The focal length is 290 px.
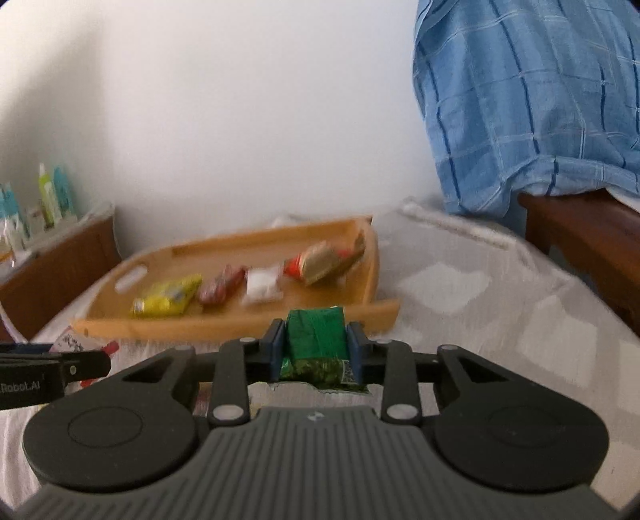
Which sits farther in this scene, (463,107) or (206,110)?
(206,110)

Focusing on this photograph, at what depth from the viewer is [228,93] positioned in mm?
575

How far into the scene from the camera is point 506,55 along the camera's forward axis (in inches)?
13.87

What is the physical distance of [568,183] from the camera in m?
0.368

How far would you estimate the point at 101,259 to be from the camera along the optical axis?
24.07 inches

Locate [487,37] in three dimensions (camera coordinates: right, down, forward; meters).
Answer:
(0.303, -0.385, 0.356)

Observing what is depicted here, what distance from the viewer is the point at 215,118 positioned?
60.0cm

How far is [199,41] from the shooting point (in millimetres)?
520

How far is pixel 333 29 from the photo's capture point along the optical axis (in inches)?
19.47

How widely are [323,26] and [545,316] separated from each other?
636mm

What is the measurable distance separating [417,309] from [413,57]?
486mm

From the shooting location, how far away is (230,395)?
0.064 meters

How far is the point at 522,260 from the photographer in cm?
29.7

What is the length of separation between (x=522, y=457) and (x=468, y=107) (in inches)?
22.03

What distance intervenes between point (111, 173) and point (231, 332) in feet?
2.330

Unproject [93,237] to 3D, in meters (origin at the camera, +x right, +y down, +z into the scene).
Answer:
(-0.550, -0.042, 0.585)

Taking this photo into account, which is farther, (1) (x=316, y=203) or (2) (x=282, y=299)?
(1) (x=316, y=203)

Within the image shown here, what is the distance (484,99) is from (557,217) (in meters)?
0.251

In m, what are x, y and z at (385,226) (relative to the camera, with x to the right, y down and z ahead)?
(0.115, -0.048, 0.495)

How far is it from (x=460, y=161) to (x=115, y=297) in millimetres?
621

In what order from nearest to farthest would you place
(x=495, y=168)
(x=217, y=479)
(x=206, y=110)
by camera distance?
1. (x=217, y=479)
2. (x=495, y=168)
3. (x=206, y=110)

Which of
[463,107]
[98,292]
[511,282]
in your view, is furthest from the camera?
[463,107]
